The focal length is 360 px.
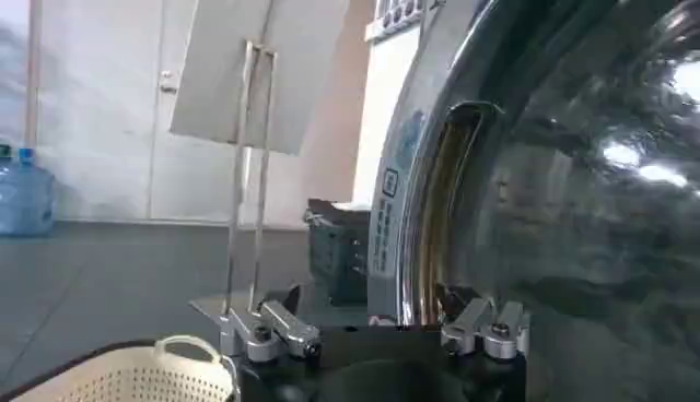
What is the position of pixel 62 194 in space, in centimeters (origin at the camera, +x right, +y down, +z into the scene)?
(-200.7, -9.1, 246.7)

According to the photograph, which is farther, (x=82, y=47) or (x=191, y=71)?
(x=82, y=47)

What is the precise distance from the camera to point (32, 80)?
92.53 inches

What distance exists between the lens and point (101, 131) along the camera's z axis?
2529mm

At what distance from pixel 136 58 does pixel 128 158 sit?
0.724 m

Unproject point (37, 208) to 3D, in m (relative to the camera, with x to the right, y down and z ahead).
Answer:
(-1.887, 0.000, 2.135)

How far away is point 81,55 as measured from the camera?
2452 mm

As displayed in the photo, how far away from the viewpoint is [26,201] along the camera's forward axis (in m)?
2.095

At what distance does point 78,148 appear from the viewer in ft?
8.148

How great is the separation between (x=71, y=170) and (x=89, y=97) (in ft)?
1.711

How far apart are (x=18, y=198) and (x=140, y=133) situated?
0.831 m

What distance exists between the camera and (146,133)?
2.640m

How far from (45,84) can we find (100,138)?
44.6 cm

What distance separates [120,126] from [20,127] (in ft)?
1.836

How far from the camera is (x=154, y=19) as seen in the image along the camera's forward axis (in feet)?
8.535

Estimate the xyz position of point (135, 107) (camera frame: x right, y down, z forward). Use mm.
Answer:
(-1588, -728, 2600)

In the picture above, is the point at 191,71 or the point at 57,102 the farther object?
the point at 57,102

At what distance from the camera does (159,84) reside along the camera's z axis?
264.8 cm

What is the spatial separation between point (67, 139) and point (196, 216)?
0.981 metres

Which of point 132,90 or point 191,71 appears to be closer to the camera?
point 191,71

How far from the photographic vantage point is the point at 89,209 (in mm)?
2533
